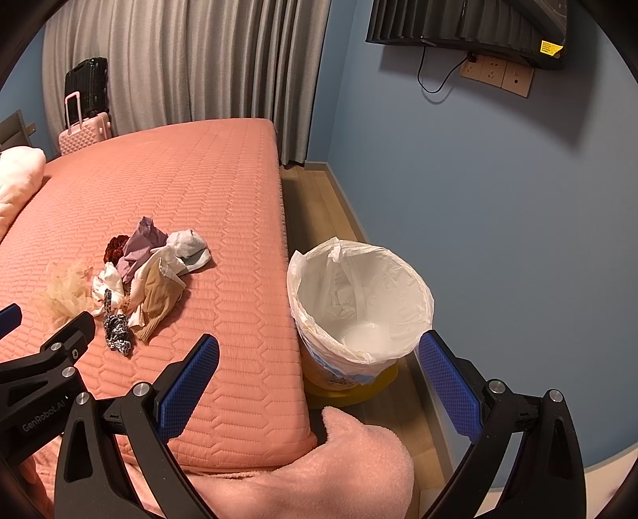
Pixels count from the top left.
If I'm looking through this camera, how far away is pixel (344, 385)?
I'd say 493 millimetres.

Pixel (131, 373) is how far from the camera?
Estimated at 253 millimetres.

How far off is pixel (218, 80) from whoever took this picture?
I'd estimate 1230 millimetres.

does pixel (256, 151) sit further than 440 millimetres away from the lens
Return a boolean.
True

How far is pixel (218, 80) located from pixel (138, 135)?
Best guess: 707 millimetres.

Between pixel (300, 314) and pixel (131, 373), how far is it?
The distance is about 274 millimetres.

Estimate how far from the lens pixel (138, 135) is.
It's roughly 925 millimetres from the lens.

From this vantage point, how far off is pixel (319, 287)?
Close to 523 millimetres.

